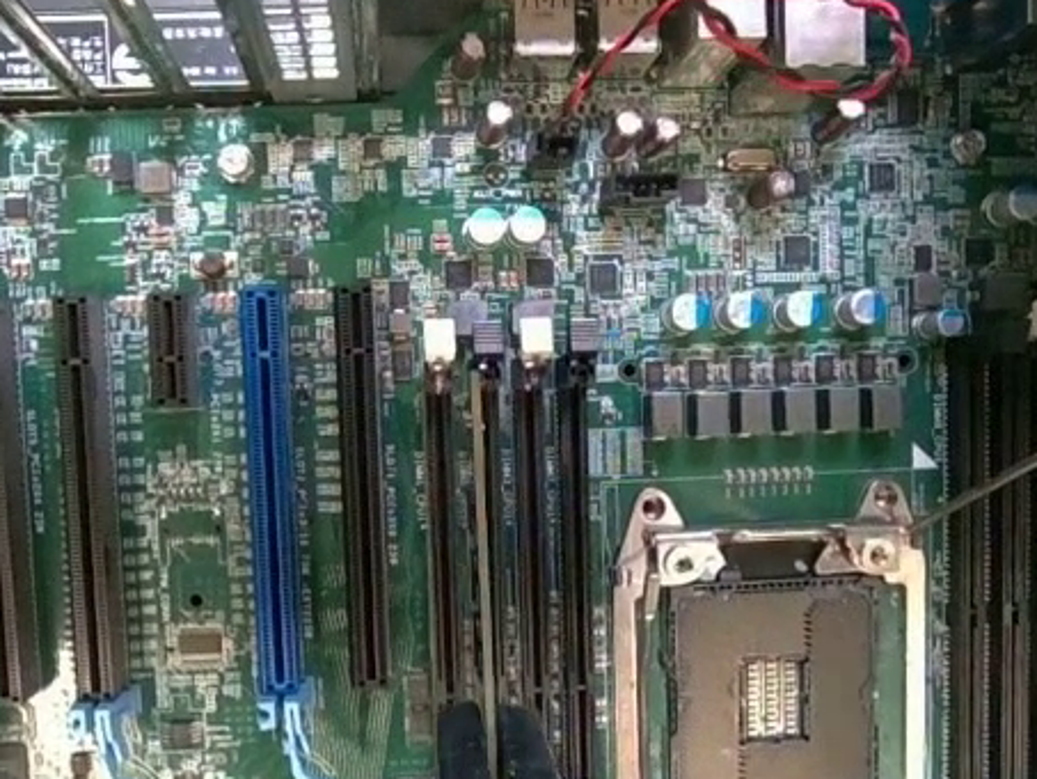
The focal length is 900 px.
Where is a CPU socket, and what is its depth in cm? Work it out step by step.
Location: (774, 681)
Endpoints: (612, 678), (928, 668)
Span in pixels = √((928 − 612)² + (678 − 668)²) = 316 px
Real span ≈ 7.9 cm
Distance = focal length × real span / span in pixels = 900 × 7.9 / 316 = 22.5 cm
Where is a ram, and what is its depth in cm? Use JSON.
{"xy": [484, 576], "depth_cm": 20.5}
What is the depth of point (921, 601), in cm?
21.7
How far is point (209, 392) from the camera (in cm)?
20.9
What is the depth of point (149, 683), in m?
0.213
